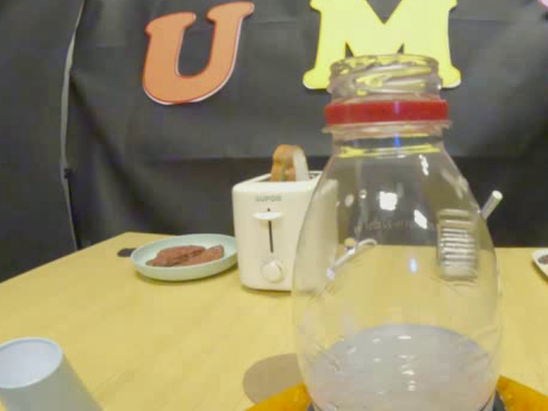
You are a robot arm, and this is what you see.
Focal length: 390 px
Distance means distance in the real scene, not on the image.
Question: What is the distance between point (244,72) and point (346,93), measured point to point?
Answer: about 0.879 m

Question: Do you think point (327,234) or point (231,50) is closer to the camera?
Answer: point (327,234)

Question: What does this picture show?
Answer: A clear bottle with some cloudy liquid is close to the camera on a wooden table, with a white toaster, a plate of brown food and a pale cup around it, and colourful letters on a dark backdrop.

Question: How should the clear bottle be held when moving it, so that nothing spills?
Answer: Keep it upright

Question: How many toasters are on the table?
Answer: There is one toaster.

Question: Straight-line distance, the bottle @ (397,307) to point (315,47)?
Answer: about 0.878 m

